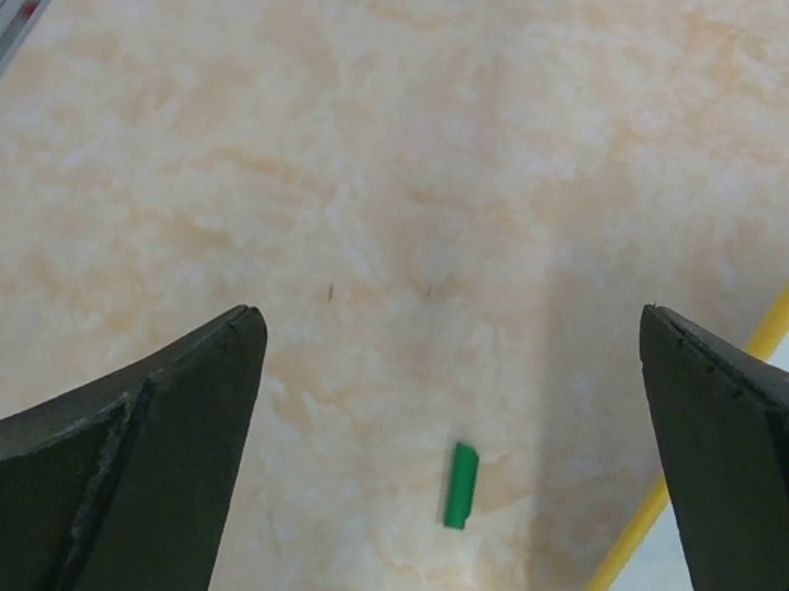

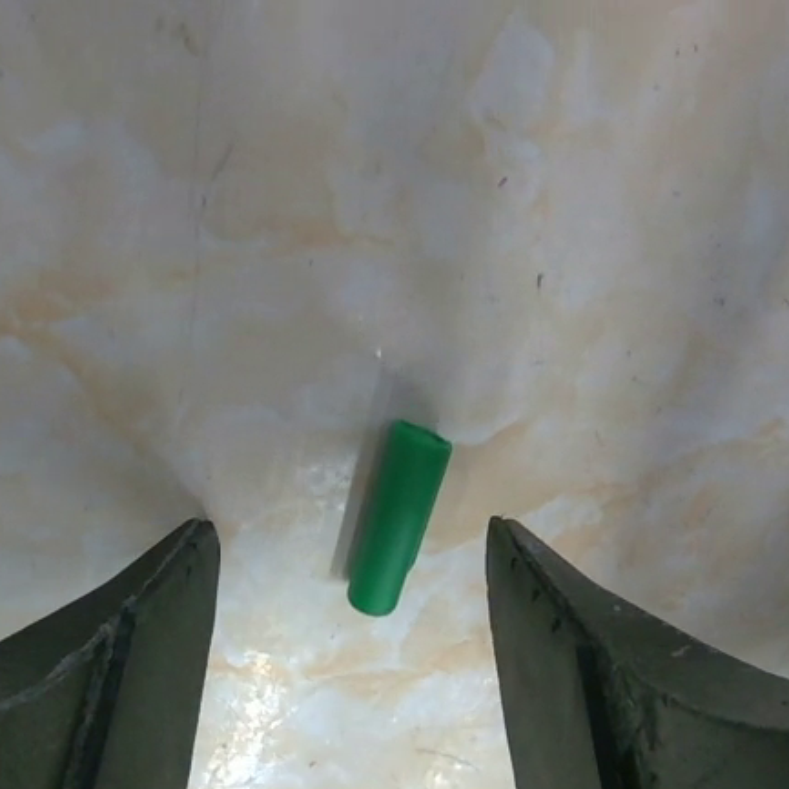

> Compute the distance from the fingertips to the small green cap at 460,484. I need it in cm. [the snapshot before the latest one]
It's 22.0cm.
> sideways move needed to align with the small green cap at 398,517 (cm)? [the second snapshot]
0.9cm to the right.
